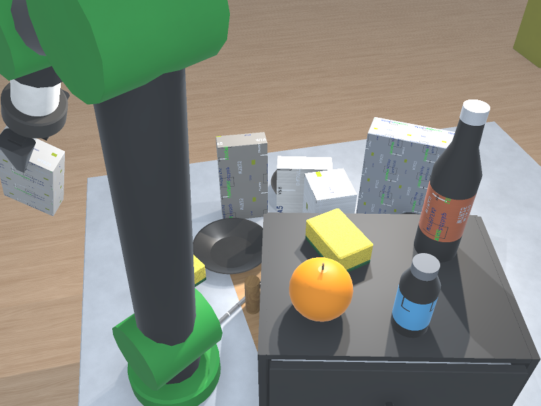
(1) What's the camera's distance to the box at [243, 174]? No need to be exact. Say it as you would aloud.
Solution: nine hundred eighty-one millimetres
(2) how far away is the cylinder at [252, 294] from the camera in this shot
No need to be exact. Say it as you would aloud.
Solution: eight hundred forty-four millimetres
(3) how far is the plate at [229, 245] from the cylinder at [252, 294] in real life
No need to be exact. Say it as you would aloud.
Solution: one hundred sixty-nine millimetres
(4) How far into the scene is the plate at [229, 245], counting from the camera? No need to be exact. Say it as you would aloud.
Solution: nine hundred ninety-two millimetres
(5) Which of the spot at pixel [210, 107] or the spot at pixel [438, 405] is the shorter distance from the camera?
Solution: the spot at pixel [438, 405]
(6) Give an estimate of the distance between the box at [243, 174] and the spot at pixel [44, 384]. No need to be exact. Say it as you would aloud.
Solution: one thousand fifty-three millimetres
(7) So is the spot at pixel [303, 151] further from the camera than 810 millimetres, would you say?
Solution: yep
